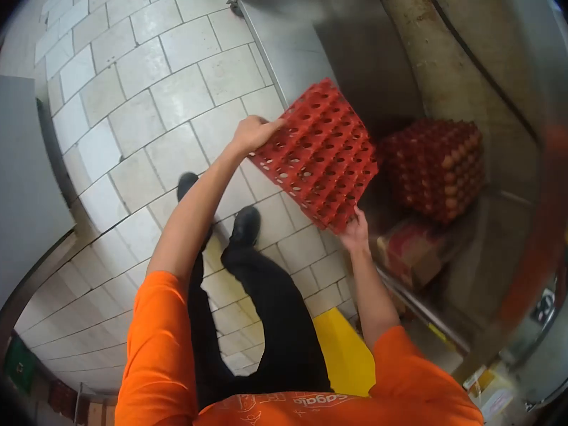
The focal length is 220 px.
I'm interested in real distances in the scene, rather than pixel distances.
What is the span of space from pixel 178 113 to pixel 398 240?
1027 millimetres

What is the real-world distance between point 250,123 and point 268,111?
0.444 meters

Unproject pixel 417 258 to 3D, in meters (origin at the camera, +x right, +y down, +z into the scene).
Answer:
(0.590, 0.205, 0.829)

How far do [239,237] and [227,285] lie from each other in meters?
0.299

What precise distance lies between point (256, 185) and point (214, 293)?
1.856 feet

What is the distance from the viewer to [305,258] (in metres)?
1.042

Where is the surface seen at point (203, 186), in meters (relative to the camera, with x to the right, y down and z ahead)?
(-0.111, -0.035, 0.284)

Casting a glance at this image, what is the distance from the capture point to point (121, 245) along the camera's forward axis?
75.7 cm

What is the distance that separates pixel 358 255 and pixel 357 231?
0.069 metres

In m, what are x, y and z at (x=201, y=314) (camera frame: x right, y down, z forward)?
(-0.193, 0.235, 0.446)

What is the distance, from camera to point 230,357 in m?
1.151

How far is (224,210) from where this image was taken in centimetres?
85.0

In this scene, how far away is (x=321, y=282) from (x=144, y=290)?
1052mm

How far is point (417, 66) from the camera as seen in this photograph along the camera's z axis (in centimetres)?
69.0

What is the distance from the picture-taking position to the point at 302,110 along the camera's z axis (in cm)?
44.5

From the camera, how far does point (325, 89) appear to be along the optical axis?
1.502ft

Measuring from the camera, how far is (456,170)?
0.494m

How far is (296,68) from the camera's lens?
0.584 m
